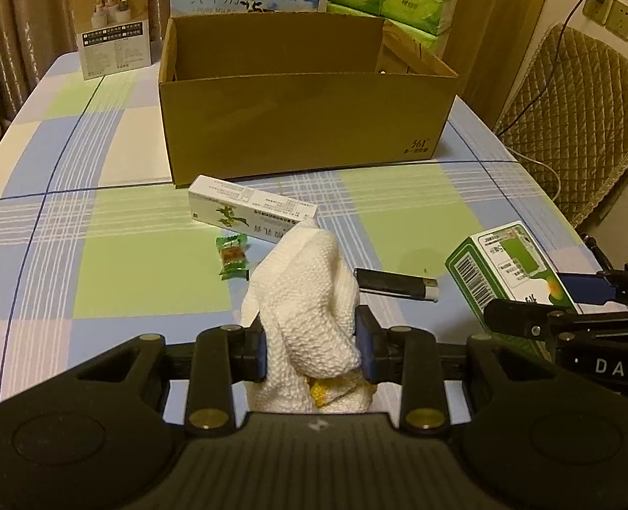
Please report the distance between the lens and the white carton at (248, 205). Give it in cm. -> About 33.5 cm.
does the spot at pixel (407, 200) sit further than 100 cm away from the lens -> No.
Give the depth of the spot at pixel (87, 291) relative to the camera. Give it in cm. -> About 29.3 cm.
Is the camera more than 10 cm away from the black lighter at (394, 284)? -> Yes.
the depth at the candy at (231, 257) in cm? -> About 32.6 cm.
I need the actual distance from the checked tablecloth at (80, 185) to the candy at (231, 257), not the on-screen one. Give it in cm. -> About 22.3 cm.
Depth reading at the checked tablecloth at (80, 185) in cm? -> About 37.0 cm.
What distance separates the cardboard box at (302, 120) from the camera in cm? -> About 36.5 cm.
